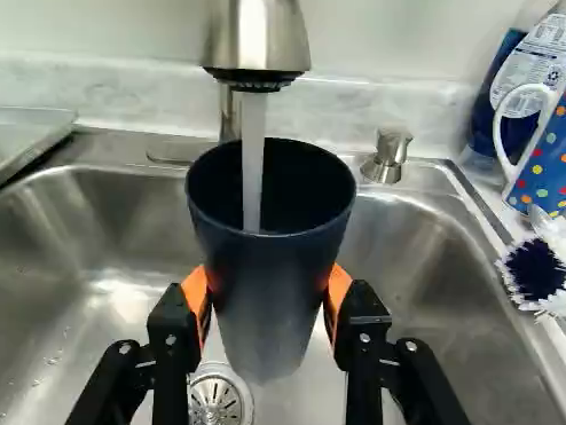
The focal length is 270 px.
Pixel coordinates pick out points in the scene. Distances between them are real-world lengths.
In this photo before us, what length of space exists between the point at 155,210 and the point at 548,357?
0.431 meters

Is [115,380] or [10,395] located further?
[10,395]

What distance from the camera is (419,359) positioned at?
11.5 centimetres

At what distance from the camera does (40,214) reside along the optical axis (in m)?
0.331

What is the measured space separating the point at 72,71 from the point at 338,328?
0.507 m

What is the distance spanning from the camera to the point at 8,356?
30.2 cm

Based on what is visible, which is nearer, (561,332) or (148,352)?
(148,352)

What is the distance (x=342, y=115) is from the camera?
421 millimetres

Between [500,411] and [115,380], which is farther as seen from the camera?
[500,411]

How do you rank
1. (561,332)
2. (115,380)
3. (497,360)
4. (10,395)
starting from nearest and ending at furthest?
(115,380), (561,332), (497,360), (10,395)

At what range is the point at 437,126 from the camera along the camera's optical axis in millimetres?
427

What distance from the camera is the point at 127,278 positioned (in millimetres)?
429

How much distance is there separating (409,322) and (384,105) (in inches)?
12.19

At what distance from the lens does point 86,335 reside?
14.44 inches

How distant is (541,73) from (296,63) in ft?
1.190

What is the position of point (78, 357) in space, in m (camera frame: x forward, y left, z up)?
(0.344, 0.278, -0.198)

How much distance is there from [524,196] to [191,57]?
47.0 centimetres

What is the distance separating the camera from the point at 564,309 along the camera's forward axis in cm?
22.0

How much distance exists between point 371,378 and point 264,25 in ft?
0.485

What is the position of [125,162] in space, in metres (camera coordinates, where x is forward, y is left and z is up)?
(0.359, 0.214, 0.068)

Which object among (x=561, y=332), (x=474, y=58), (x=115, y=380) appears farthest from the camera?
(x=474, y=58)

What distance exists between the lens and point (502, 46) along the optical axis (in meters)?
0.353

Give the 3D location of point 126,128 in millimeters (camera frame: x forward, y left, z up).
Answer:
(439, 259, 138)
